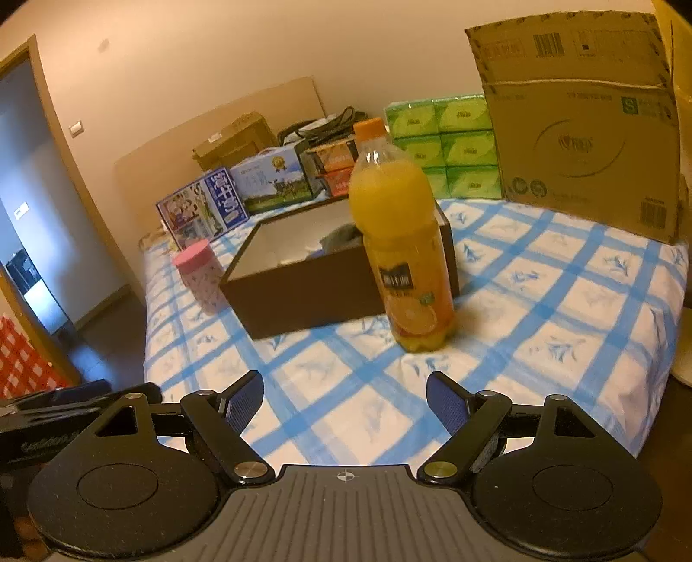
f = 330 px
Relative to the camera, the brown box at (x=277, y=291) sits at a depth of 0.455 meters.
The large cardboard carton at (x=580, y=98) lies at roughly 0.351 meters from the camera.
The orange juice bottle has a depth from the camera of 0.291 meters.
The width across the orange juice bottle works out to 0.080 meters.
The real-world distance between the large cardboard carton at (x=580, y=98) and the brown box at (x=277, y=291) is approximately 0.594 meters.
